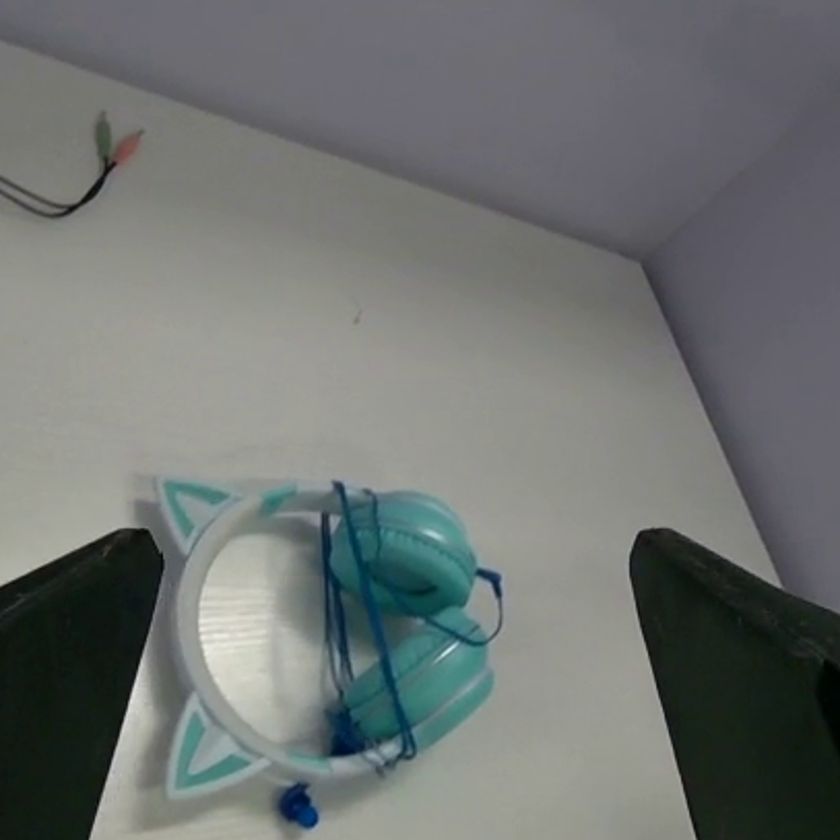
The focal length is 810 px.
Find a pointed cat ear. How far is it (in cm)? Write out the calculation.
Pixel: (207, 762)
Edge pixels: (170, 797), (226, 734)
Size in the image = √((226 − 170)² + (797 − 734)²) = 84 px
Actual size ≈ 3.8 cm
Distance = focal length × actual size ÷ size in the image = 810 × 3.8 ÷ 84 = 36.6 cm
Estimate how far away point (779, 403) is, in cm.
84.6
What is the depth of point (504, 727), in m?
0.525
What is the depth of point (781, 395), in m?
0.844
